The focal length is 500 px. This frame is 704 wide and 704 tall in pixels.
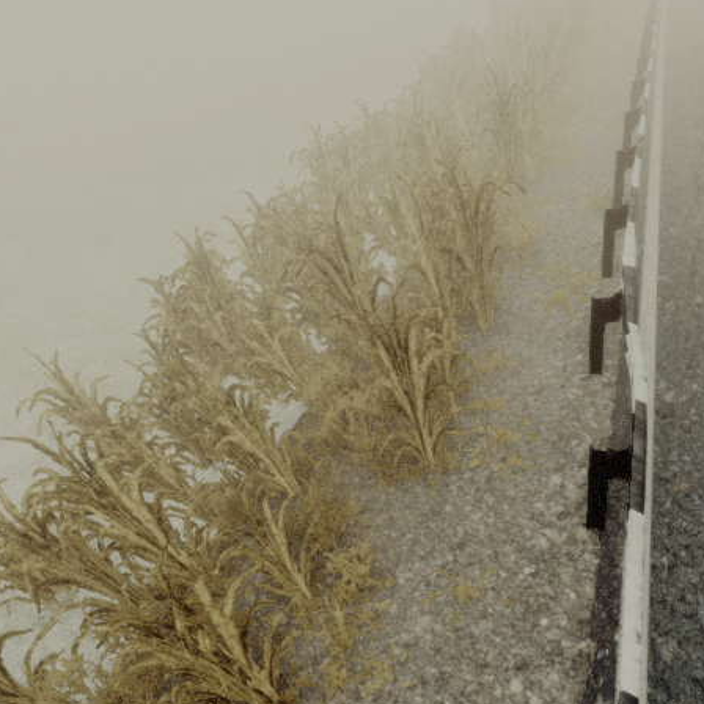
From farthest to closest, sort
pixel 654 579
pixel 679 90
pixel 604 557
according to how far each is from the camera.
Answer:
pixel 679 90, pixel 604 557, pixel 654 579

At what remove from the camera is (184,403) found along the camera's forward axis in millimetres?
5452

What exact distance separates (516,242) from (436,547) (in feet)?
15.3

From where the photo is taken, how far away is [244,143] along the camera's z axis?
2416cm

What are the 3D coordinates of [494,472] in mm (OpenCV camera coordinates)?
(1324, 1123, 4435)

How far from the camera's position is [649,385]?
4537 millimetres

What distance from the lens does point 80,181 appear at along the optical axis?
27.7m

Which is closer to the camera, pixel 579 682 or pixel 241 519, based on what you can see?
pixel 579 682

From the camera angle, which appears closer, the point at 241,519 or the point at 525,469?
the point at 525,469

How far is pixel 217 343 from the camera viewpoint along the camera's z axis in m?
7.04

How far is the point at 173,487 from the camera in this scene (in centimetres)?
513

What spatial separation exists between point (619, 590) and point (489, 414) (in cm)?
221

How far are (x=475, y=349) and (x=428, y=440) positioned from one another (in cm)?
200

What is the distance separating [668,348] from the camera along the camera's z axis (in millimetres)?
4866

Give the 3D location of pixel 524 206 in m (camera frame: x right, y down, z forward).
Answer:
(3.08, -2.51, 9.01)

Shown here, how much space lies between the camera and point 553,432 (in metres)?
4.61

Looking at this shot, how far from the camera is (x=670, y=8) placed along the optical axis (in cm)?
1983

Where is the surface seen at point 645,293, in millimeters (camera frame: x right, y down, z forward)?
(3470, -671, 5752)

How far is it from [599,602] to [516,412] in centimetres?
213

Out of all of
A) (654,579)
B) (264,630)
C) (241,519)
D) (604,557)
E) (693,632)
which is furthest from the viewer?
(241,519)
